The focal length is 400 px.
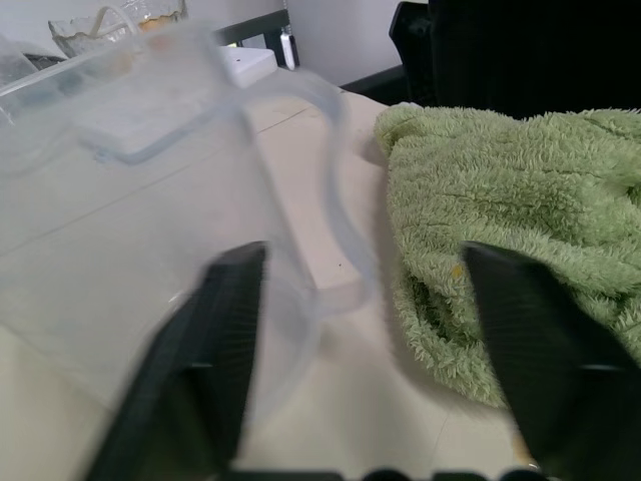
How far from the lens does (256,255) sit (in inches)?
3.67

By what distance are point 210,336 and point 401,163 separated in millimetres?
157

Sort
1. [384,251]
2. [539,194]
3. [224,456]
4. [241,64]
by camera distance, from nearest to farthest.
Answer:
[224,456], [539,194], [384,251], [241,64]

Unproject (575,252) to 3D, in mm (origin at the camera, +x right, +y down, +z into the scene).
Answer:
(87, 4, 131)

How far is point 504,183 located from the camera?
14.4cm

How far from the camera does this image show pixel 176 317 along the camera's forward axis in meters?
0.068

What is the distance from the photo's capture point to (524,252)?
13.2cm

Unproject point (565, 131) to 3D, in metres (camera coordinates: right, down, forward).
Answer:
(0.086, -0.038, 0.135)

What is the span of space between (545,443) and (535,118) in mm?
117

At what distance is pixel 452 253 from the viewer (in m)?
0.138

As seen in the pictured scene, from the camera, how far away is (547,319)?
0.067 metres

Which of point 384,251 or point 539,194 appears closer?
point 539,194

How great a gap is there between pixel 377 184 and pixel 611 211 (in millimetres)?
127

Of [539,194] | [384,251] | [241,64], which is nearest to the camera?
[539,194]

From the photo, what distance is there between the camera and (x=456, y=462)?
11.9cm

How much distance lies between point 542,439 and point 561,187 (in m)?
0.090

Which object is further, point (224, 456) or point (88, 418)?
point (88, 418)

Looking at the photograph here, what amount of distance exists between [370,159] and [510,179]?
126mm

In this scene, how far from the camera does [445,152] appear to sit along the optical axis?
0.555 ft

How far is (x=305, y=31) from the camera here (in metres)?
0.828

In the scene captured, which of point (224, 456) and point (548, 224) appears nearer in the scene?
point (224, 456)

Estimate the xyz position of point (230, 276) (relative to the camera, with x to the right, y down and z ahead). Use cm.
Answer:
(-1.7, 0.7, 7.7)

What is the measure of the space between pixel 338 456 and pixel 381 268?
8.4 cm
